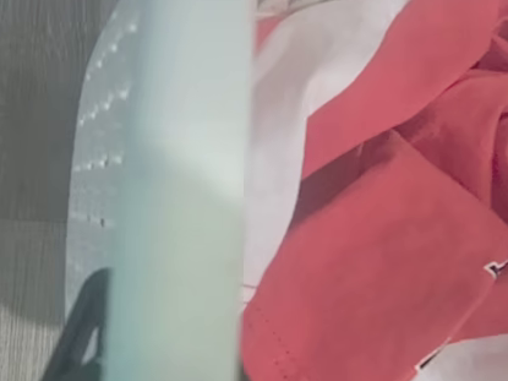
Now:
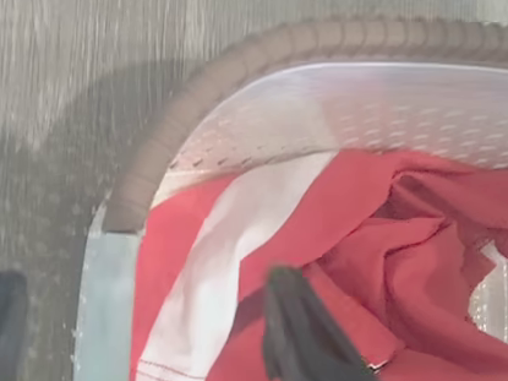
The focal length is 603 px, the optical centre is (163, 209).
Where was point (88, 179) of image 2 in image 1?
[29, 59]
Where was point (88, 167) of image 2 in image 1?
[29, 50]
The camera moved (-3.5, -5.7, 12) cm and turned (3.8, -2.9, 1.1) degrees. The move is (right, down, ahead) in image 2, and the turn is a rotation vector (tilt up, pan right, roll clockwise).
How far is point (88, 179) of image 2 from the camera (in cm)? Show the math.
In image 1: (29, 59)
Lens distortion: small
With the camera's turn undone = (29, 59) rotated by (-3.8, 2.9, -1.1) degrees = (60, 104)
Disparity in y = 104 − 179 = -75 px
Pixels from centre = 104 − 209 = -105 px
Depth = (focal length × move down − pixels from centre × move ahead) ÷ disparity = (603 × (-5.7) − (-105) × 12) ÷ (-75) = (-3437.1 − (-1260)) ÷ (-75) = -2177.1 ÷ (-75) = 29.0 cm
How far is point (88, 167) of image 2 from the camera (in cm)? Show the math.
In image 1: (29, 50)
Lens distortion: small
With the camera's turn undone = (29, 50) rotated by (-3.8, 2.9, -1.1) degrees = (60, 96)
Disparity in y = 96 − 167 = -71 px
Pixels from centre = 96 − 209 = -113 px
Depth = (focal length × move down − pixels from centre × move ahead) ÷ disparity = (603 × (-5.7) − (-113) × 12) ÷ (-71) = (-3437.1 − (-1356)) ÷ (-71) = -2081.1 ÷ (-71) = 29.3 cm
